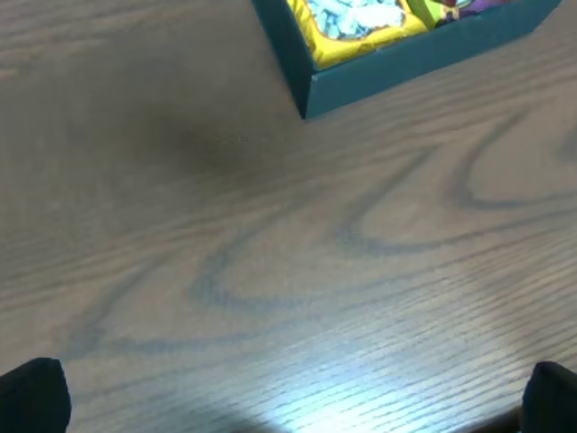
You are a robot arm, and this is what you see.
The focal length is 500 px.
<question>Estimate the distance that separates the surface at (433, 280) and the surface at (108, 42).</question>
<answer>~31.5 cm.</answer>
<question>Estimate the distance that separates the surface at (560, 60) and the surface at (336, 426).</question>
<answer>~33.7 cm.</answer>
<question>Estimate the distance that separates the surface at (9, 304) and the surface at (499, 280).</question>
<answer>~35.9 cm.</answer>
